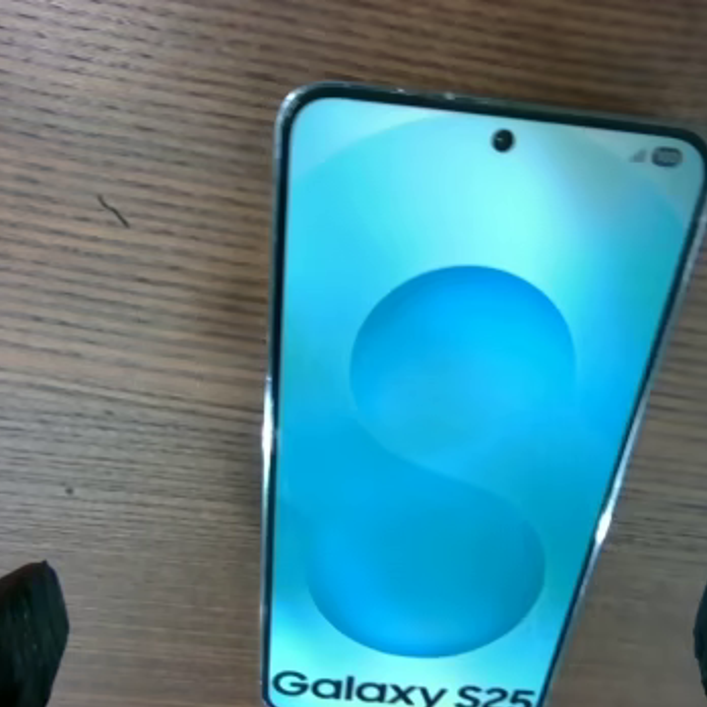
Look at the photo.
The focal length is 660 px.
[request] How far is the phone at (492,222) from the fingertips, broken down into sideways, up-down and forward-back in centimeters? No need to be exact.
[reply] right: 2 centimeters, then up: 5 centimeters, then forward: 3 centimeters
